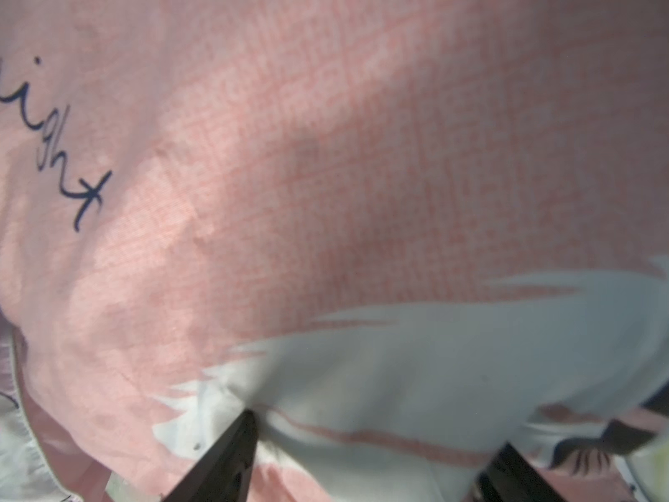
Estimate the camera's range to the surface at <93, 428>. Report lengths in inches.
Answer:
5.6
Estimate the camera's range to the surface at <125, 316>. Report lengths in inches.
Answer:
4.1
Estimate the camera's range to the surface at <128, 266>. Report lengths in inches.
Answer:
3.8
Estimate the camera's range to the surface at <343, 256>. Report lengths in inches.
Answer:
2.8
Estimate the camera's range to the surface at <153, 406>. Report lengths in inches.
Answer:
4.5
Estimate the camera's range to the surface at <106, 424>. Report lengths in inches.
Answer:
5.3
